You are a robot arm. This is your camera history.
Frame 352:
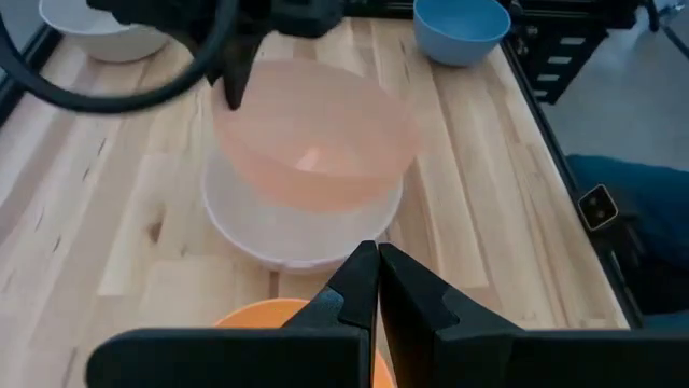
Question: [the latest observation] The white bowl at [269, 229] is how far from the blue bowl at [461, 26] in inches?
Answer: 19.0

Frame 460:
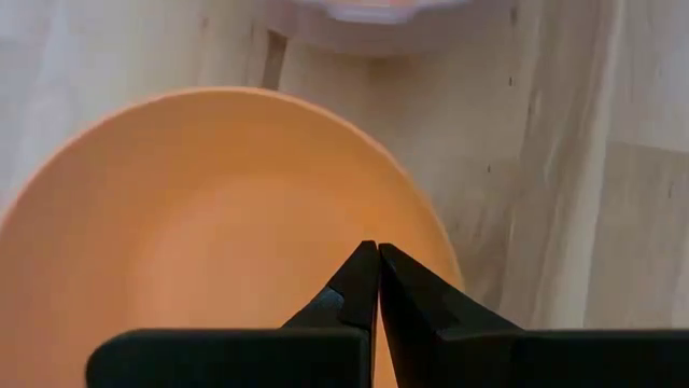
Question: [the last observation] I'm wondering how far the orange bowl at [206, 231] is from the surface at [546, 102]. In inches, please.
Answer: 7.6

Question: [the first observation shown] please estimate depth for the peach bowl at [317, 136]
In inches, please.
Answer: 13.6

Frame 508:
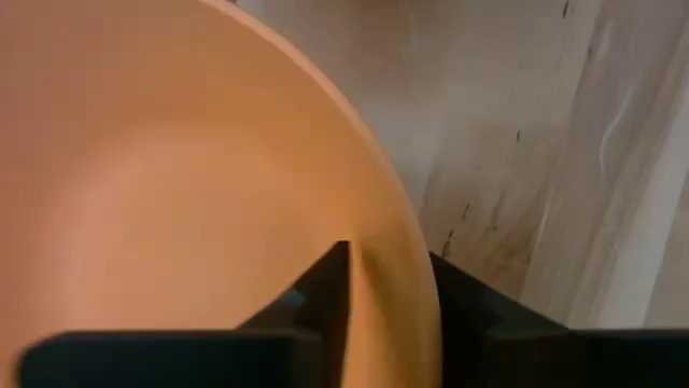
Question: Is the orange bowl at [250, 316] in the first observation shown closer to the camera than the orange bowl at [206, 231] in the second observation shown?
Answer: No.

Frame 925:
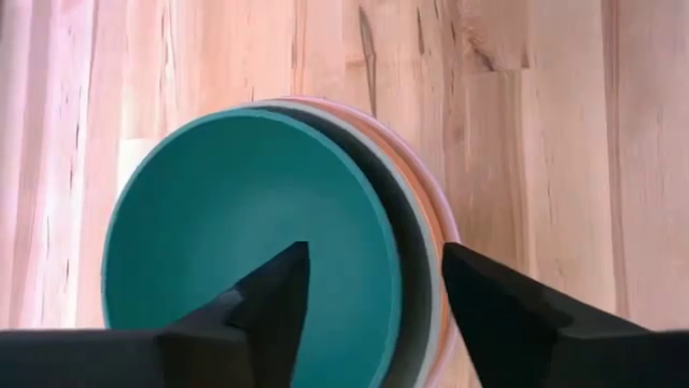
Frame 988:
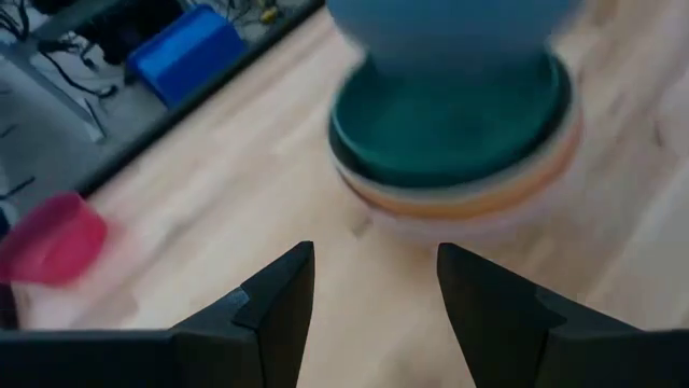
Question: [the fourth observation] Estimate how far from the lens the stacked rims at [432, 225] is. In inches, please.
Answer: 5.5

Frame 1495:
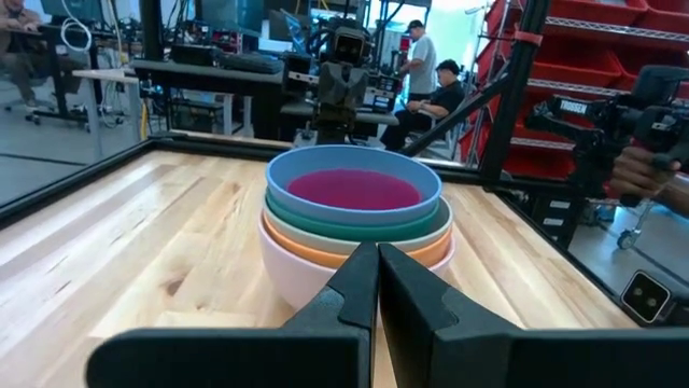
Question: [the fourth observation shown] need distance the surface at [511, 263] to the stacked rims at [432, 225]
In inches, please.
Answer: 4.9

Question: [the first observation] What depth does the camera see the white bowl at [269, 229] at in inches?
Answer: 14.2

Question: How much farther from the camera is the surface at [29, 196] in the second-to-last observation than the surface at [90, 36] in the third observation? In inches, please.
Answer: 86.0

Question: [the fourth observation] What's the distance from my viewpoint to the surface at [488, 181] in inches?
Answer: 9.4

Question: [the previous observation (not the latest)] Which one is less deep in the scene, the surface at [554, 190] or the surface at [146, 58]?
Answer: surface at [554, 190]

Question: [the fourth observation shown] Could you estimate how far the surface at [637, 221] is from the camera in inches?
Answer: 8.5

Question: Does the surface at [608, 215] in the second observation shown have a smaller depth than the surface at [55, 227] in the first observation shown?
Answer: Yes.

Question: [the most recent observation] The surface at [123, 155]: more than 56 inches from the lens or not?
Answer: No.

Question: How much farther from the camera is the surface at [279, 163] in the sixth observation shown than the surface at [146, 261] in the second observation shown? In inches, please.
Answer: 5.8

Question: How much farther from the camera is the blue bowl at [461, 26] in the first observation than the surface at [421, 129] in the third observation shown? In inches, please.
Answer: 18.0

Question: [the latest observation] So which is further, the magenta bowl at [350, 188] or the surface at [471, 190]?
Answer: surface at [471, 190]

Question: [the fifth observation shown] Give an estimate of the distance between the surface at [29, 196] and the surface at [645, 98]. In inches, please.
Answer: 121.6

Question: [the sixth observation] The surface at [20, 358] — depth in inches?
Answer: 10.1

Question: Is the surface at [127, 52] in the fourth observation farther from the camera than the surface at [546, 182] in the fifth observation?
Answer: Yes.

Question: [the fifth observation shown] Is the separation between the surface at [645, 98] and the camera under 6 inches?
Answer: No.

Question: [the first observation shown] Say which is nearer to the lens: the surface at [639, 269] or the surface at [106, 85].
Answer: surface at [639, 269]

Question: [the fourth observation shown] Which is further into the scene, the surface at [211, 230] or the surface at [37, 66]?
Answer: surface at [37, 66]

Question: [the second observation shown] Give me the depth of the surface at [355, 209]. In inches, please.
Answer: 6.6

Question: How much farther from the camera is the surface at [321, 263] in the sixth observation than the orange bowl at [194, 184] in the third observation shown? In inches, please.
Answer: 5.0

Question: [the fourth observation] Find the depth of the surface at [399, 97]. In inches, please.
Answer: 10.3

